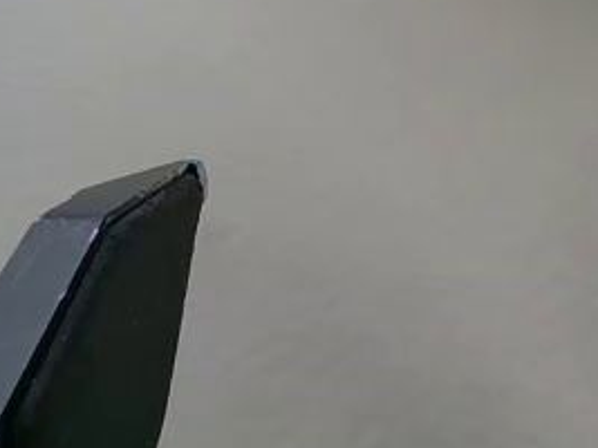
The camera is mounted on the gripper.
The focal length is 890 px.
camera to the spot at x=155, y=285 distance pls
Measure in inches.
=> 3.5 inches
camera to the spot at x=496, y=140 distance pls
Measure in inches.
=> 5.9 inches
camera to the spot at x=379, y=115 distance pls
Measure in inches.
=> 6.1 inches
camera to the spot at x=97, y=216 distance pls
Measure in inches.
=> 3.2 inches
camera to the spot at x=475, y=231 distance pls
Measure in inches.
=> 5.6 inches
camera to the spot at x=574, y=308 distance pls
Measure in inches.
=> 5.2 inches
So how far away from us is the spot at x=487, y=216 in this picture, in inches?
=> 5.6 inches
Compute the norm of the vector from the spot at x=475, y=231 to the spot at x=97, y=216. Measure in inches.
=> 3.0 inches
